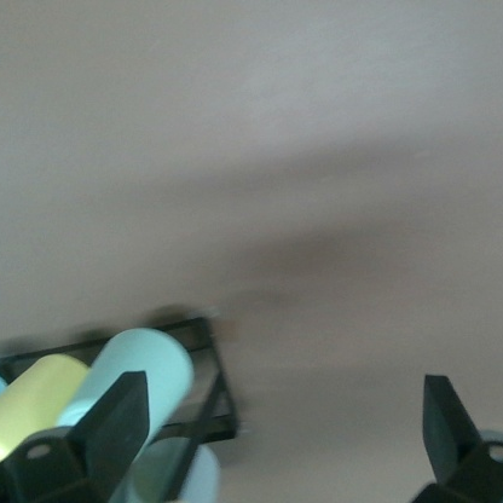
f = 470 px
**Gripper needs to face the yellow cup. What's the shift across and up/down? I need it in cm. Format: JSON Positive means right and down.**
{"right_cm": -20.1, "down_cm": 10.0}

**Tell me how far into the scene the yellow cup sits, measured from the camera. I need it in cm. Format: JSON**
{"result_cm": 33.5}

